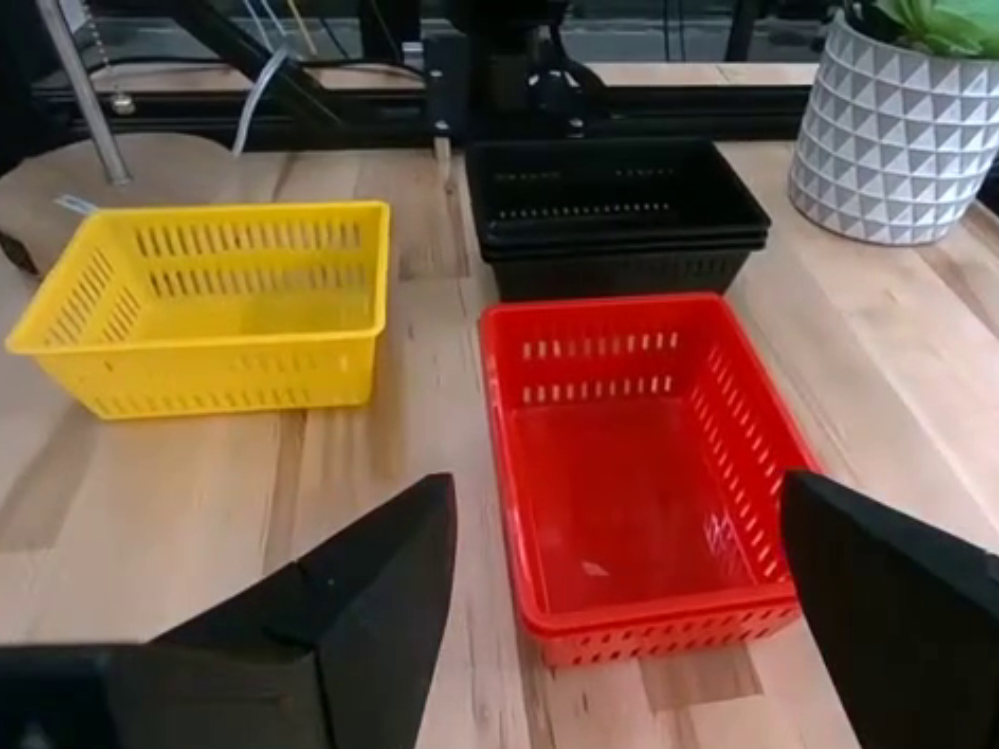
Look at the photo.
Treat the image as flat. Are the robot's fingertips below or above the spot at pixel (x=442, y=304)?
below
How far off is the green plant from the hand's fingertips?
roughly 0.427 metres
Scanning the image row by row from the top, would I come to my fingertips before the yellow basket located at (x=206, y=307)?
no
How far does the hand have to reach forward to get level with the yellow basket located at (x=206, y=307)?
roughly 0.279 metres
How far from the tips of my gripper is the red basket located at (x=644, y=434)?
roughly 0.227 metres
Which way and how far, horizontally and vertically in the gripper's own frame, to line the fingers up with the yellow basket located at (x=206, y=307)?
left: 0.211 metres; down: 0.041 metres
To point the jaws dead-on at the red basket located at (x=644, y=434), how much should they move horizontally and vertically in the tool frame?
right: 0.029 metres; down: 0.086 metres
